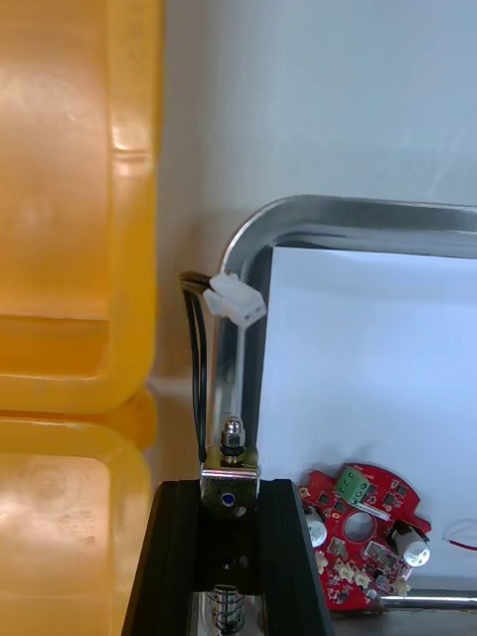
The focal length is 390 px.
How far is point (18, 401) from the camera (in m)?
0.14
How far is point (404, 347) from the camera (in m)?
0.21
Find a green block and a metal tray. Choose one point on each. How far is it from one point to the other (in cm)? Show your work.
Green block: pixel (350, 484), depth ≈ 21.7 cm
Metal tray: pixel (238, 363), depth ≈ 18.5 cm
Gap across the image ≈ 9.6 cm
Depth gap = 21.7 − 18.5 = 3.2 cm
Total distance = √(gap across the image² + depth gap²) = √(9.6² + 3.2²) = 10.1 cm
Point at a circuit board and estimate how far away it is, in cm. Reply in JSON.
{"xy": [348, 574], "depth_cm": 22.9}
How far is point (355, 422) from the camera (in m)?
0.22
